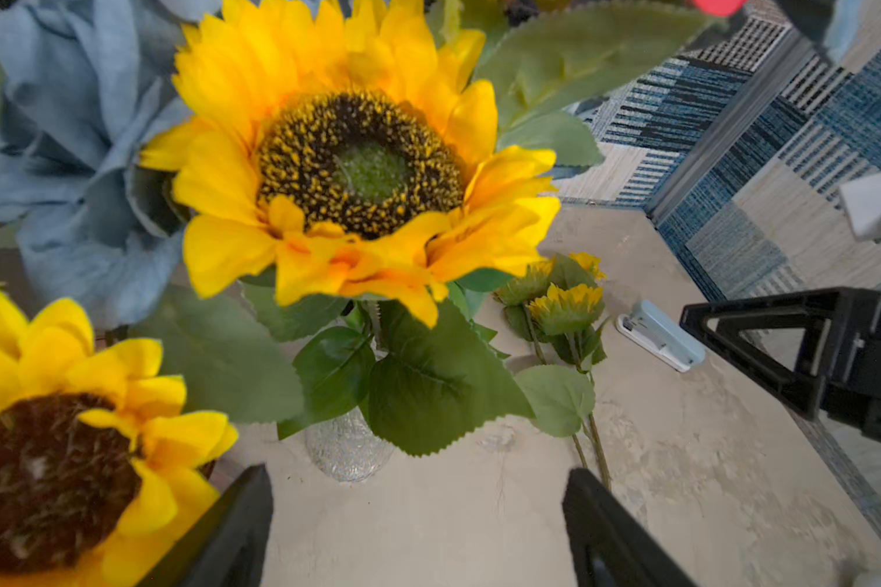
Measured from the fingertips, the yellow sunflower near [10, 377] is 4 inches away.
